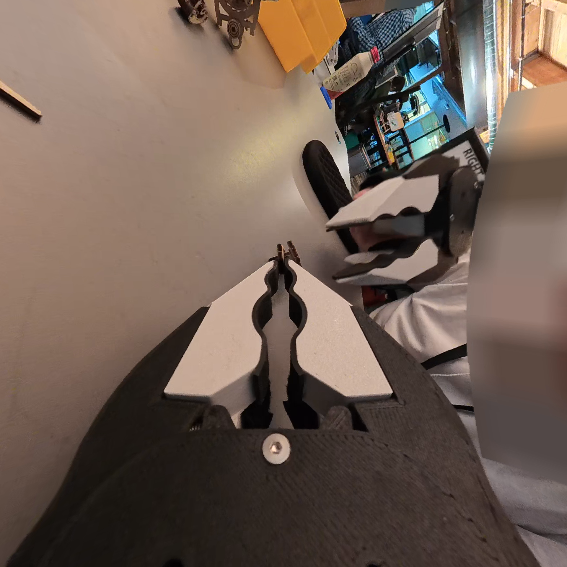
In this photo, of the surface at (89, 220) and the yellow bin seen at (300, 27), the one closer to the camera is the surface at (89, 220).
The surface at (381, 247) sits 0.234 metres from the camera.
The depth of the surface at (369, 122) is 4.125 metres.
